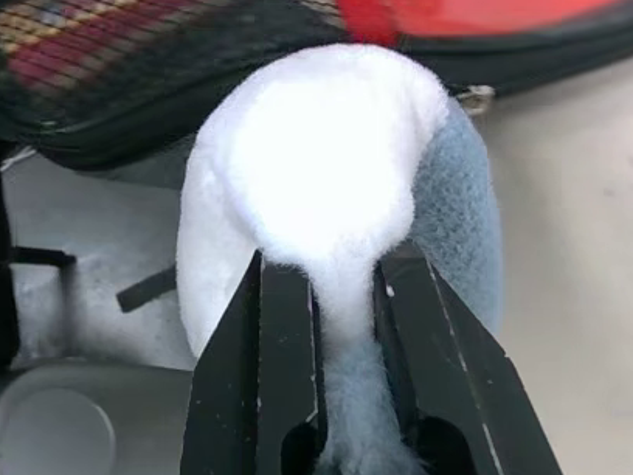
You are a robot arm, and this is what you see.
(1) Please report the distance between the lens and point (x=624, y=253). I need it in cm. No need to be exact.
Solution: 19 centimetres
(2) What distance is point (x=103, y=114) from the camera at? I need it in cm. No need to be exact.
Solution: 18 centimetres
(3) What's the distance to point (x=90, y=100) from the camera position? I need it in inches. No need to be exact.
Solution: 7 inches
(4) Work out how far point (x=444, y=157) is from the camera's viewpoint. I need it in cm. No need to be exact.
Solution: 11 centimetres
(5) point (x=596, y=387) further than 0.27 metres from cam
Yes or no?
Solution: No
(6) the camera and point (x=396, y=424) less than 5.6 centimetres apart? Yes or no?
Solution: No
